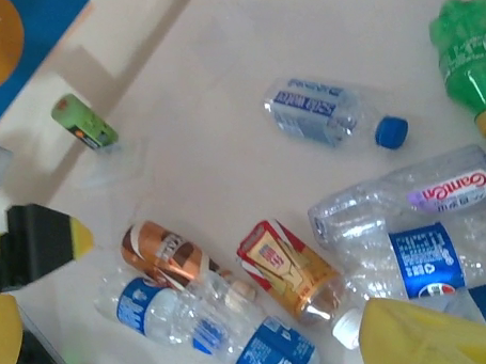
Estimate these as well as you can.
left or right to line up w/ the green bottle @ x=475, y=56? right
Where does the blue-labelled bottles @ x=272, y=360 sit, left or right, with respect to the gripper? The answer is right.
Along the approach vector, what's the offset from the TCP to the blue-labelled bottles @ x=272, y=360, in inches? Something like 6.4 inches.
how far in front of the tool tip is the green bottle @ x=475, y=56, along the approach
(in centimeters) The green bottle @ x=475, y=56: 32.0 centimeters.
